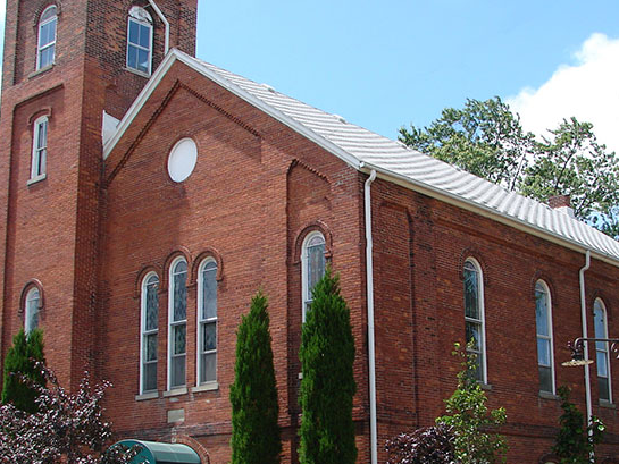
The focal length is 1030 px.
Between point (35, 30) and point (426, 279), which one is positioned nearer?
point (426, 279)

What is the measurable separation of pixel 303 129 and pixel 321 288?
388 centimetres

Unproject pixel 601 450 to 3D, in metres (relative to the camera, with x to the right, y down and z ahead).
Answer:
(7.87, 5.91, 27.26)

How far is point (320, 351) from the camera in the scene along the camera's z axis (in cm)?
1965

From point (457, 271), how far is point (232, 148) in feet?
19.6

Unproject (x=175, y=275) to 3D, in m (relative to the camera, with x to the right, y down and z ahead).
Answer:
(-3.24, 1.05, 24.92)

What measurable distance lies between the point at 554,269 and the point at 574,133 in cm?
2283

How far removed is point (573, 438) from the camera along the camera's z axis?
76.6 feet

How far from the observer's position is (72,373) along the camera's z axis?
83.7 feet

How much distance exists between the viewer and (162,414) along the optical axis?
23.9 meters

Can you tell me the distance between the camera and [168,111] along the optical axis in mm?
25979

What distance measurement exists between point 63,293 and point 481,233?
35.0ft

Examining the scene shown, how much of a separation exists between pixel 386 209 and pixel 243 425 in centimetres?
534

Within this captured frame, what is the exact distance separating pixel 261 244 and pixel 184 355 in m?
3.51

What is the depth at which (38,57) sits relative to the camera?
1168 inches

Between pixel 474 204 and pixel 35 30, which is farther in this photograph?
pixel 35 30

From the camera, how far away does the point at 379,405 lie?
1992cm

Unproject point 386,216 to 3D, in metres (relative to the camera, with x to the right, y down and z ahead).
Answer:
(1.61, -0.33, 21.37)

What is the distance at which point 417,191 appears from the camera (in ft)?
73.0

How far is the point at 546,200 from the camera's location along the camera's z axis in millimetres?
46872
